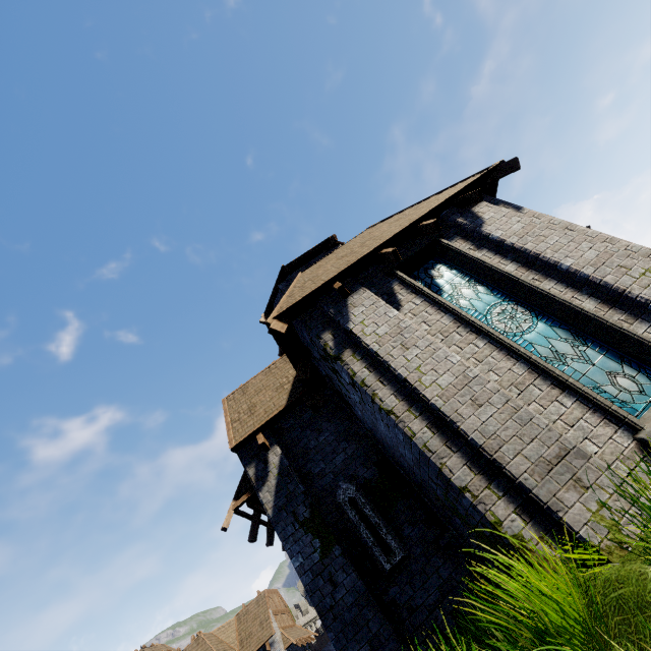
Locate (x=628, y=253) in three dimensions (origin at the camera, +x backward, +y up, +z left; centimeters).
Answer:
(-600, 132, -558)

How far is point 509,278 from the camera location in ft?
21.4

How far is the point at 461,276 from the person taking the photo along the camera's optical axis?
713cm

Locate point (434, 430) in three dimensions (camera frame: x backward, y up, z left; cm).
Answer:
(-505, -163, -170)

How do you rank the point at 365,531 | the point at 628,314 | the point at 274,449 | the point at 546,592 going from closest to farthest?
the point at 546,592 < the point at 628,314 < the point at 365,531 < the point at 274,449

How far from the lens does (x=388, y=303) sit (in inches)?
272

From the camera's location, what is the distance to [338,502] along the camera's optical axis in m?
7.45

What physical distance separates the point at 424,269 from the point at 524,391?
3460 millimetres

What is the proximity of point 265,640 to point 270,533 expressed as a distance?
75.6 ft

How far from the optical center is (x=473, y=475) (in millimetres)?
4555

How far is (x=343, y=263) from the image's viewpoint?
7.91 meters

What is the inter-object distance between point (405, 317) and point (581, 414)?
3052 mm

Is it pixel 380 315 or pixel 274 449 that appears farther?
pixel 274 449

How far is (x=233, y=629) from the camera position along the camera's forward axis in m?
26.3

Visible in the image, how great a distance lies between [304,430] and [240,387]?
416cm

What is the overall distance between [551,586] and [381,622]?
455 centimetres

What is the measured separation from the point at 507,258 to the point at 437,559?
6280 mm

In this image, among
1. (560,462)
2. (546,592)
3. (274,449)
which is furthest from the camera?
(274,449)

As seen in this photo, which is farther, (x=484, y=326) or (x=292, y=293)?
(x=292, y=293)

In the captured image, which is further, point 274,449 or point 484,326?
point 274,449

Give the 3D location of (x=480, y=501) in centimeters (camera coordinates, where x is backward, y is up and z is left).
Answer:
(-435, -236, -207)

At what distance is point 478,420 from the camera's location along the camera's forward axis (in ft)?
15.8

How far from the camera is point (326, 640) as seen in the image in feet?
148
